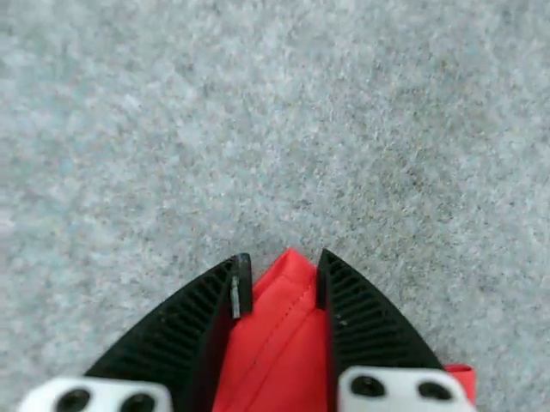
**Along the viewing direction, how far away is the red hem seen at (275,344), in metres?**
0.118 metres.

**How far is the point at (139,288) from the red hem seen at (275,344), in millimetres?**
44 millimetres.

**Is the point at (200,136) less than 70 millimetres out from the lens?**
No.

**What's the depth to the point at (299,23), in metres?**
0.129 metres.

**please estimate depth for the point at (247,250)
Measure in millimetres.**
126 millimetres.

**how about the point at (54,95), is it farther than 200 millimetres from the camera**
No.

